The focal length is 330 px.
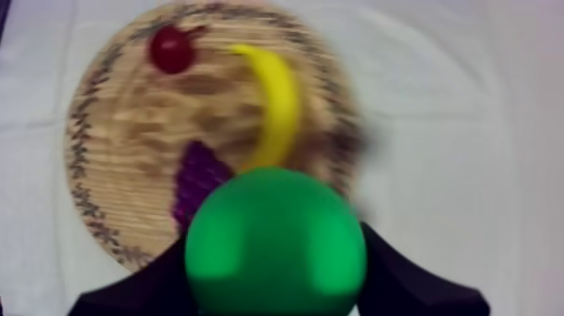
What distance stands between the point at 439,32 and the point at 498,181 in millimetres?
201

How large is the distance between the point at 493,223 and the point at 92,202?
45.4cm

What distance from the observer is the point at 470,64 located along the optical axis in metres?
0.356

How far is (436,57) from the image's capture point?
0.349 metres

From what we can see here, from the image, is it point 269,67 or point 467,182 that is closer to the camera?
point 269,67

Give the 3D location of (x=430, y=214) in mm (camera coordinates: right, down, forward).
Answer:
(154, 61, 333)

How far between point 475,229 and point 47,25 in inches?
22.40

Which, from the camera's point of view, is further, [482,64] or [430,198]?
[482,64]

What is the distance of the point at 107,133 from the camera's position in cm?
28.6

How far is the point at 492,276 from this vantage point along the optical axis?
13.34 inches

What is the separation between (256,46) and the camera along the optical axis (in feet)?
1.032

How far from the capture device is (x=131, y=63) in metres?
0.296

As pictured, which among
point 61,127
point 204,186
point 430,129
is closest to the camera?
point 204,186

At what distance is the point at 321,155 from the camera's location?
31.2cm

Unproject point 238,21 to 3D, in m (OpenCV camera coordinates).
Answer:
(-0.055, -0.142, 0.314)

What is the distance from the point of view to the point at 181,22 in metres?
0.304

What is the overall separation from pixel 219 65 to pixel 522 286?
0.475 meters

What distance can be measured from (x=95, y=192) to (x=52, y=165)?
0.066 m

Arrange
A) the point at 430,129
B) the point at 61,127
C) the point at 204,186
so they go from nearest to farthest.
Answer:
the point at 204,186 < the point at 61,127 < the point at 430,129

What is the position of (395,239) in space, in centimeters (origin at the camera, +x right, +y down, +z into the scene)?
(11.0, 8.5, 32.5)

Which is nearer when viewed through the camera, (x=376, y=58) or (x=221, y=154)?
(x=221, y=154)

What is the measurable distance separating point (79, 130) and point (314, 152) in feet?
0.788

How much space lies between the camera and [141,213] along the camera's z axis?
0.285 metres
